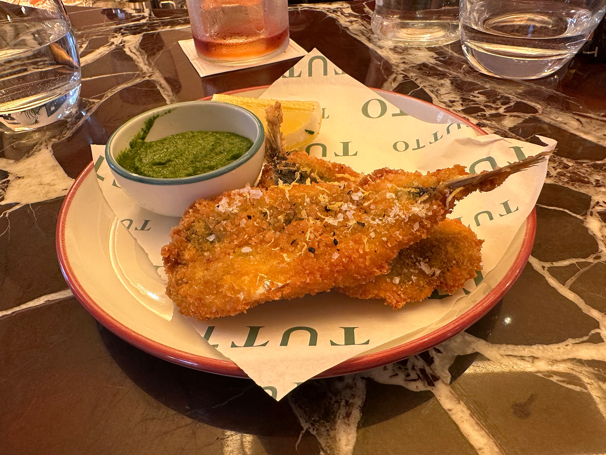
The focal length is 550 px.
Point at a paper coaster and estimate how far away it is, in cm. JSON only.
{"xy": [220, 68], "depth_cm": 43.9}
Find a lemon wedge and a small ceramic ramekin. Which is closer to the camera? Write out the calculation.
Lemon wedge: pixel (292, 115), depth ≈ 31.9 cm
Small ceramic ramekin: pixel (192, 185), depth ≈ 25.3 cm
Comparison: 25.3 < 31.9
Closer to the camera: small ceramic ramekin
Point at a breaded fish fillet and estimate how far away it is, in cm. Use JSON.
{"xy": [304, 233], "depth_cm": 23.1}
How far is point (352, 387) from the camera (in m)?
0.210
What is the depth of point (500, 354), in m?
0.218
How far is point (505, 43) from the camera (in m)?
0.393
